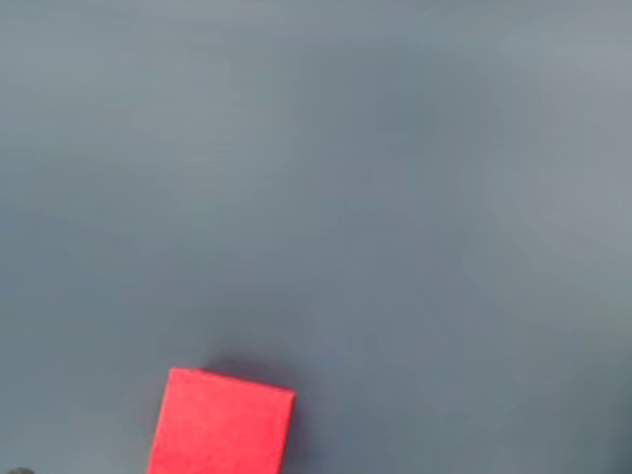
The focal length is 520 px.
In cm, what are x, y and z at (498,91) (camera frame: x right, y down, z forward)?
(6.4, -5.0, 20.1)

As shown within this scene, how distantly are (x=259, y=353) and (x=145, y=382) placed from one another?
4.1 cm

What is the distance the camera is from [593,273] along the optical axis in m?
0.187

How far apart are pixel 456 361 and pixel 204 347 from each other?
8.6cm

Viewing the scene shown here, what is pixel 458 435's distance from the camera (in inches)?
6.74

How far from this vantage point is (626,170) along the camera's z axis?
0.643 ft

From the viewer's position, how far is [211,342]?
17.4 centimetres

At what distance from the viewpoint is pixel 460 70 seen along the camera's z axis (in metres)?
0.203

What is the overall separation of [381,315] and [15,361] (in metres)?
0.129

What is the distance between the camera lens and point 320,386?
17.2 centimetres

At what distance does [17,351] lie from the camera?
168 millimetres

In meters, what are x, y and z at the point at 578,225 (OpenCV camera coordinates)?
(0.089, -0.002, 0.191)

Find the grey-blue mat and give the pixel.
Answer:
(232,118)

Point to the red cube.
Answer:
[219,441]

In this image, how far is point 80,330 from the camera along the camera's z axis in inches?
6.76

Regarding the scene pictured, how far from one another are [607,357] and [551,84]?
0.097 metres
